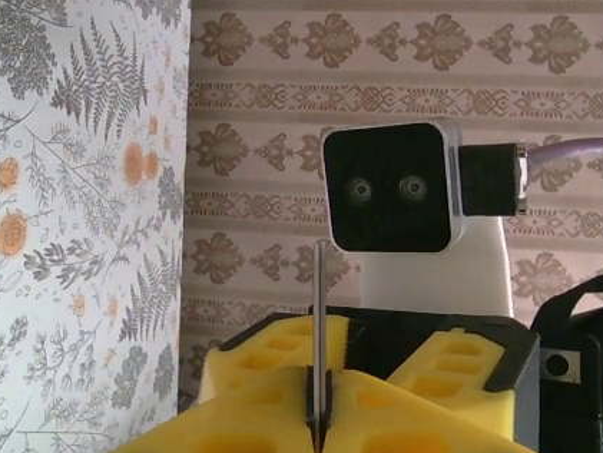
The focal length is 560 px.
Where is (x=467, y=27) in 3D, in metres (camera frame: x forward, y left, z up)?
(0.658, -0.201, 0.240)

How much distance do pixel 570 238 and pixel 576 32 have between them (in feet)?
0.81

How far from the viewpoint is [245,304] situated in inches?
28.88

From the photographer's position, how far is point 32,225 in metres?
0.38

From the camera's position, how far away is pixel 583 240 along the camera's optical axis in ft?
2.19

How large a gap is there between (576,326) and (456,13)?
53.1 centimetres

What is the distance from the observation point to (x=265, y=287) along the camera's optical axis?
0.73 metres

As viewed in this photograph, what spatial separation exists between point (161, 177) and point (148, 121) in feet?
0.22

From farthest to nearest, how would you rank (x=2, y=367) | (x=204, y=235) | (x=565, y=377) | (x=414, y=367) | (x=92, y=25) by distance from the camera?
1. (x=204, y=235)
2. (x=92, y=25)
3. (x=2, y=367)
4. (x=565, y=377)
5. (x=414, y=367)

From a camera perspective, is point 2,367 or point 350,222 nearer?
point 350,222

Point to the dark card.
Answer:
[315,307]

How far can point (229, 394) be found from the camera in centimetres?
8.1

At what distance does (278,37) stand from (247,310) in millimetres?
352

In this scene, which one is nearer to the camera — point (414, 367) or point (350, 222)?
point (414, 367)

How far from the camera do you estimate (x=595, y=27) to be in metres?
0.64

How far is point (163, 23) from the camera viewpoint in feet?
1.85

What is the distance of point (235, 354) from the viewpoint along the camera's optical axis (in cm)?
13.8

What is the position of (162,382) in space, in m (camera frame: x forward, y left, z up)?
(0.633, 0.155, -0.173)
